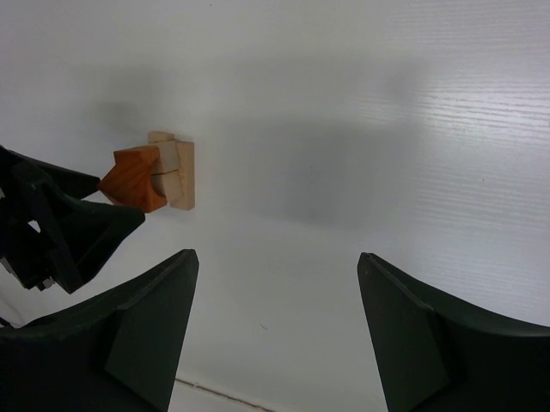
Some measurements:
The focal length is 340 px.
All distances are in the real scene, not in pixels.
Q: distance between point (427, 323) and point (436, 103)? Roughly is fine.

approximately 251 millimetres

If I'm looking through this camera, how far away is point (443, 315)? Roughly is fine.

approximately 77 millimetres

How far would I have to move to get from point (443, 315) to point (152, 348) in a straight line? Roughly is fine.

approximately 79 millimetres

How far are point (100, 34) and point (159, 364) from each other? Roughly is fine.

approximately 386 millimetres

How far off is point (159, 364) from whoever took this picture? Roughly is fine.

approximately 103 millimetres

